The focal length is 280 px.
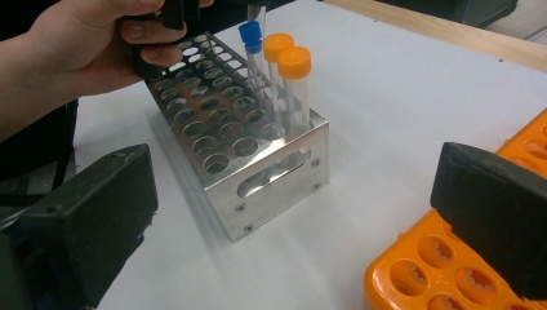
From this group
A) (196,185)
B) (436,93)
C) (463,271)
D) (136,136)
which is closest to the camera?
(463,271)

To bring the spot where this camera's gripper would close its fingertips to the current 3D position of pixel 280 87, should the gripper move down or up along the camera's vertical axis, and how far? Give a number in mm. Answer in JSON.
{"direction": "up", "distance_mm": 55}

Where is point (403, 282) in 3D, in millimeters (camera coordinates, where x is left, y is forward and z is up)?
(-70, 150, -68)

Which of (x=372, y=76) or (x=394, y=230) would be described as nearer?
(x=394, y=230)

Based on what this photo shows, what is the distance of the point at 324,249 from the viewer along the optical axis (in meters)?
0.217

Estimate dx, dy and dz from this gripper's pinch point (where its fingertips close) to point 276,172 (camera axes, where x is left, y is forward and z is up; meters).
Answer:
(0.006, 0.103, -0.007)

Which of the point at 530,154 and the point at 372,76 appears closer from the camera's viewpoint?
the point at 530,154

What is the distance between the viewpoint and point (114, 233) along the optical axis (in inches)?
2.65

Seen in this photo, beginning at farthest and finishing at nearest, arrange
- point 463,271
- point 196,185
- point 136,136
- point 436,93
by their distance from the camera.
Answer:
1. point 136,136
2. point 436,93
3. point 196,185
4. point 463,271

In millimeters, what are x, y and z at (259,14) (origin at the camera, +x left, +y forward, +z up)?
(11, 227, 114)

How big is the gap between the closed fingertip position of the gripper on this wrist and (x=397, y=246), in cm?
9.2

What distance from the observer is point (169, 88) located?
277 millimetres

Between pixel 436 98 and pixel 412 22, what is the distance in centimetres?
24.2

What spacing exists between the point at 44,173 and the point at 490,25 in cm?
249.8

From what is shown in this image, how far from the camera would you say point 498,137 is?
0.857ft

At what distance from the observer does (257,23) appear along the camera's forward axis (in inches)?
8.15

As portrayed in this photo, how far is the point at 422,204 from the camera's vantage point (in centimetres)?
22.8

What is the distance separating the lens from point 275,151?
19.6cm

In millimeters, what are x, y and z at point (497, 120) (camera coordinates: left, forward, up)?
(-222, 275, 34)

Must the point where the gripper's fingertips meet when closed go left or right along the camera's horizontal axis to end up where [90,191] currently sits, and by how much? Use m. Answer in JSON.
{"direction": "left", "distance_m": 0.048}

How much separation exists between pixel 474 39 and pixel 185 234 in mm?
480

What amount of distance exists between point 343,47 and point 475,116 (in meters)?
0.210

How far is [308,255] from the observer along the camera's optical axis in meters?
0.216

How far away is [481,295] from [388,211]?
0.095 meters

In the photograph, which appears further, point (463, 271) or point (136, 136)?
point (136, 136)

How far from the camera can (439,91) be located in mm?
320

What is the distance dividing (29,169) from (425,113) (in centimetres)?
164.2
